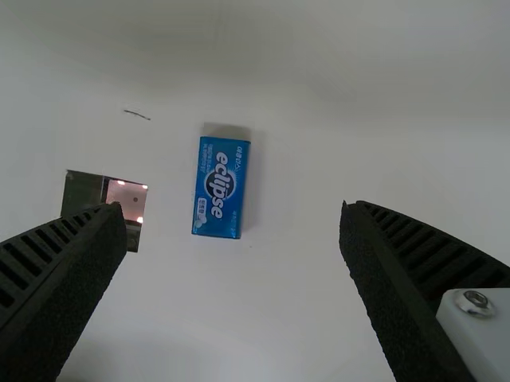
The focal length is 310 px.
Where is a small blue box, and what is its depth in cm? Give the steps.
Location: (221, 157)
Opposite edges: (215, 236), (225, 138)
Size in pixels = √((225 - 215)² + (236 - 138)²) = 99 px
Physical size ≈ 7.5 cm
Depth = focal length × physical size / size in pixels = 310 × 7.5 / 99 = 23.5 cm
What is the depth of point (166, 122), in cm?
25.6
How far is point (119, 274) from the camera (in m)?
0.266
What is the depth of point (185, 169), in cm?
25.9
